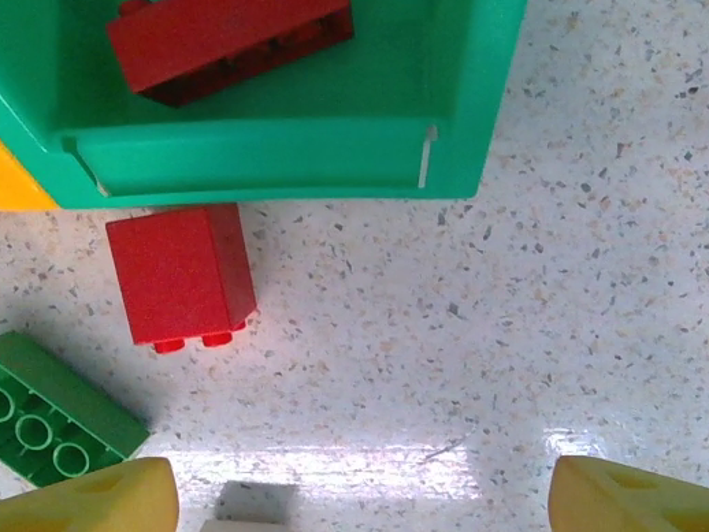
Q1. How far away does the surface at column 322, row 200 sit from the point where this was shot? I need it in centimeters.
A1. I'd estimate 18.3cm.

Q2. How far off is the surface at column 75, row 198 from whoever took this picture? I need it in centimeters.
A2. I'd estimate 15.0cm.

Q3. Work out how far the surface at column 386, row 339 is from the camera's viewpoint. I need it in centimeters.
A3. Depth: 18.9cm.

Q4. The surface at column 275, row 512 and the surface at column 99, row 30: which of them is farther from the lens?
A4. the surface at column 275, row 512

